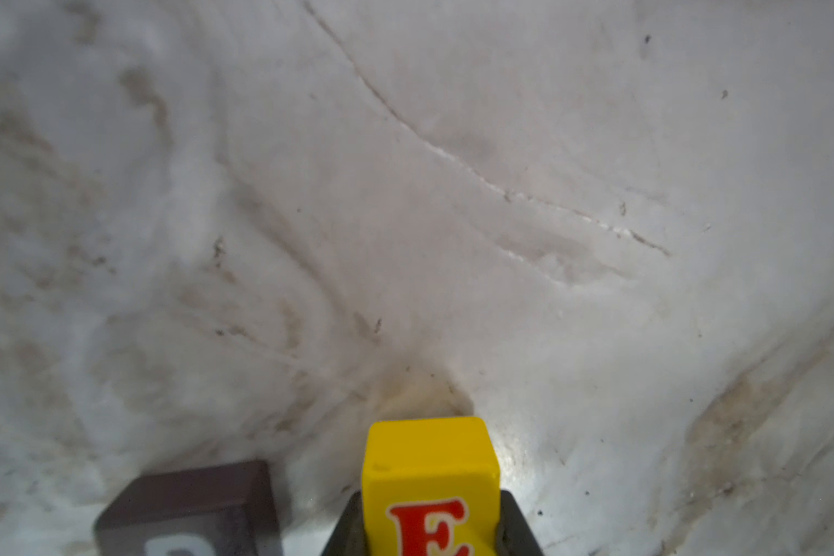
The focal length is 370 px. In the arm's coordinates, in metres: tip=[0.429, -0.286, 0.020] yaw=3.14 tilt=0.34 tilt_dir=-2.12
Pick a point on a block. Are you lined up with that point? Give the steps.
Block: pixel (431, 465)
Spot straight below the gripper: (438, 510)
Error right in the picture ≈ -0.004 m
Error up in the picture ≈ 0.021 m
Picture right, in the arm's axes = (cos(yaw), sin(yaw)) = (cos(3.14), sin(3.14)) = (-1.000, 0.002)
Picture up, in the arm's axes = (-sin(yaw), cos(yaw)) = (-0.002, -1.000)
Move = error right × picture right + error up × picture up = -0.004 × (-1.000, 0.002) + 0.021 × (-0.002, -1.000) = (0.004, -0.021) m
New position = tip + move = (0.429, -0.286) + (0.004, -0.021) = (0.433, -0.307) m
Distance to move = √(0.004² + (-0.021)²) = 0.021 m
Lined up (within 0.02 m)? 0.021 ≥ 0.02, so no
